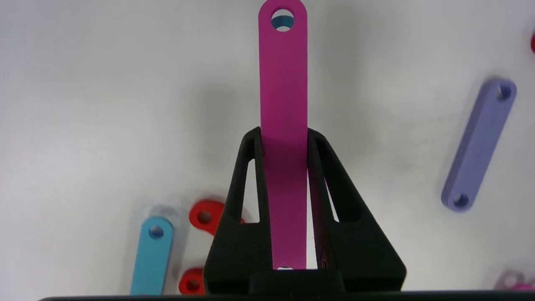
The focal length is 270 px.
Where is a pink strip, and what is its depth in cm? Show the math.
Pixel: (283, 45)
Opposite edges: (261, 134), (307, 134)
Span in the image = 307 − 261 = 46 px
True span ≈ 1.9 cm
Distance = focal length × true span ÷ span in the image = 270 × 1.9 ÷ 46 = 11.2 cm
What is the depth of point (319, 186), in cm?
9.2
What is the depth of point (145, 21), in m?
0.16
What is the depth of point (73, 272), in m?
0.19
